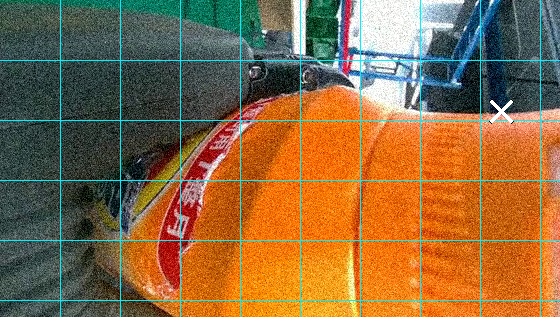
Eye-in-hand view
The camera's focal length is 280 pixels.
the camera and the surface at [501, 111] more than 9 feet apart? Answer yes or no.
yes
